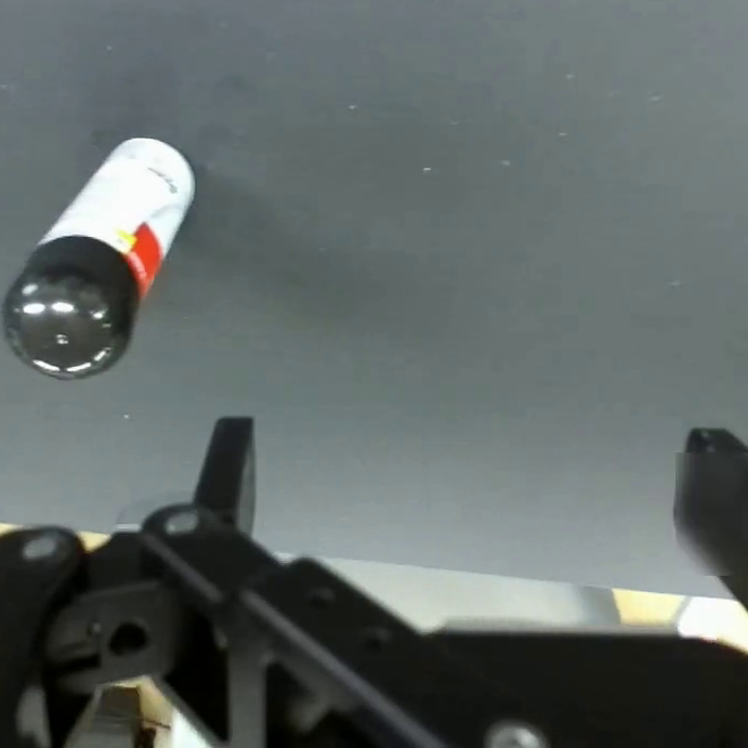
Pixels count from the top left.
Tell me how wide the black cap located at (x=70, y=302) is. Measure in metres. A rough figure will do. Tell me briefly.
To fit around the black cap located at (x=70, y=302), the fingers should spread 0.05 metres.
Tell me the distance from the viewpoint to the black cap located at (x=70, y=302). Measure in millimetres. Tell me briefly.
From the viewpoint of this photo, the black cap located at (x=70, y=302) is 318 millimetres away.
